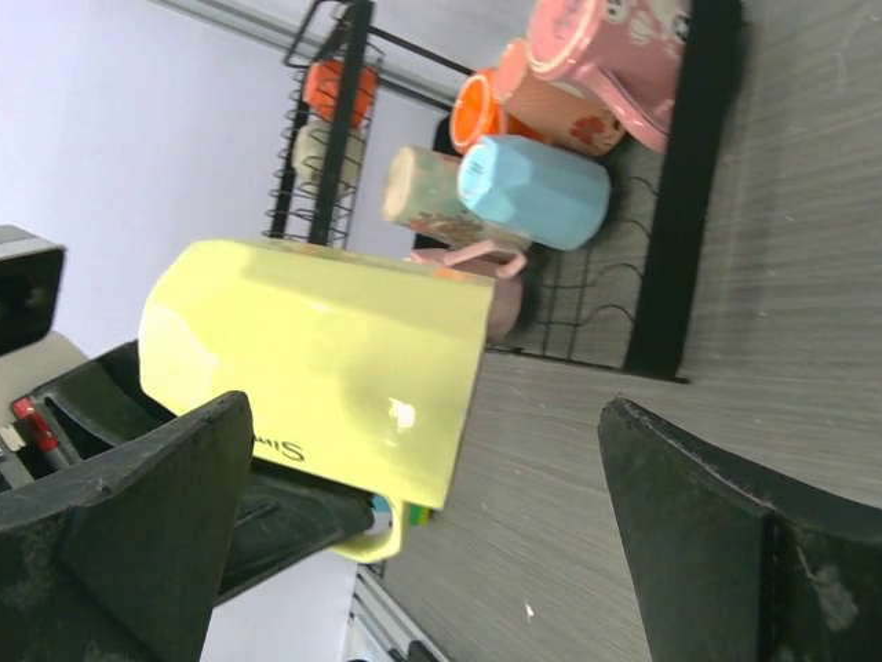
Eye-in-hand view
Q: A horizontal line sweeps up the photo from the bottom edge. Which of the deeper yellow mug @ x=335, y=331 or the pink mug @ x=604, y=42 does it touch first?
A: The deeper yellow mug.
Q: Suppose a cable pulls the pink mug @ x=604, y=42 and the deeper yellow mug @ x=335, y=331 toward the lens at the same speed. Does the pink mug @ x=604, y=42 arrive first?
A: No.
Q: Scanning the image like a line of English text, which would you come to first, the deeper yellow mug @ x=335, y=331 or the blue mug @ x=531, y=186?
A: The deeper yellow mug.
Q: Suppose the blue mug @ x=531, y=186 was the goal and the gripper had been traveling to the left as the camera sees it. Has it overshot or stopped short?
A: Overshot.
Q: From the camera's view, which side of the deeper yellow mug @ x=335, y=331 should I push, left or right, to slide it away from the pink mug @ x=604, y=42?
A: Right.
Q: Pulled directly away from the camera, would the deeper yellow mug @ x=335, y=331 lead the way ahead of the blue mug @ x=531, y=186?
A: No.
